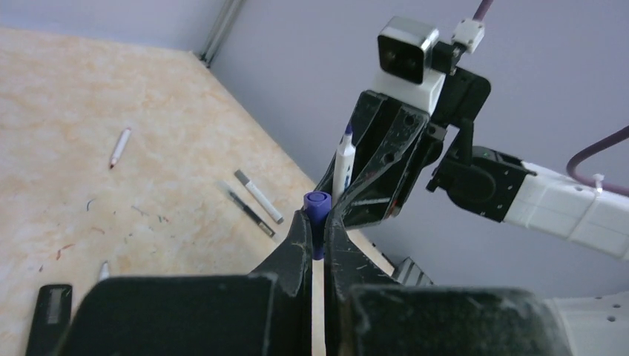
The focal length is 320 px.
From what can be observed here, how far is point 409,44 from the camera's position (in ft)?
0.765

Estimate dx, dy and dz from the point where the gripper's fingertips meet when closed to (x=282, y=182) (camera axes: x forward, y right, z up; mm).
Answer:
(494, -75, 10)

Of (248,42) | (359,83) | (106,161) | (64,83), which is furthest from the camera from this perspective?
(248,42)

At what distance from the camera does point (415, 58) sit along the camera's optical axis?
24.0cm

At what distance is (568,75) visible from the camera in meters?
0.538

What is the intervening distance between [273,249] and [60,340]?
0.923 feet

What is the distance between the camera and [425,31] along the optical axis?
233 mm

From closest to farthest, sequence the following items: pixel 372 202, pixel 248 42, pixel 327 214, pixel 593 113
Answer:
pixel 327 214 < pixel 372 202 < pixel 593 113 < pixel 248 42

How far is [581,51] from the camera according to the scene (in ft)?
1.718

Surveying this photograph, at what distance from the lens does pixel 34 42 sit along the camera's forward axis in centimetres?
49.4

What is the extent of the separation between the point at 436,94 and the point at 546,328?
0.847ft

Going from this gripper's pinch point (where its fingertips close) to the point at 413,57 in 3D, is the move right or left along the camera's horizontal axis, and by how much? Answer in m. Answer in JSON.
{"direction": "right", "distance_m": 0.070}

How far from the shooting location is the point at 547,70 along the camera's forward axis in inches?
21.63

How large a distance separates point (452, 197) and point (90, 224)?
1.295 feet

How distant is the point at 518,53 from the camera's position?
563mm

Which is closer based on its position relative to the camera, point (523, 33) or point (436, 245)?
point (523, 33)

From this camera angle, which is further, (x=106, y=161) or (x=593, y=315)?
(x=106, y=161)

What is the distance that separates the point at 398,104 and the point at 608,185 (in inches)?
8.56

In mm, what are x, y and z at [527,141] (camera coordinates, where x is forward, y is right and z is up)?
(586, 382, 68)

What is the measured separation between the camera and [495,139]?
0.608 meters

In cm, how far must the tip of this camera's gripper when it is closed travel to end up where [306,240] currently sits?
4.5

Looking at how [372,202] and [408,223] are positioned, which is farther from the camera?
[408,223]

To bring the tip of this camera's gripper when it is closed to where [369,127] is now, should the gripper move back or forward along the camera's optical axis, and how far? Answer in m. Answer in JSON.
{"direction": "forward", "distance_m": 0.111}

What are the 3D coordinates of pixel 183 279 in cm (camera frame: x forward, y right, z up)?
(3.4, -1.4, -1.1)

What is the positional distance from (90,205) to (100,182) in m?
0.039

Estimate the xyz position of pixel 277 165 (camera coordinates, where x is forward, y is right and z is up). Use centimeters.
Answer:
(67.9, -8.9, 2.8)
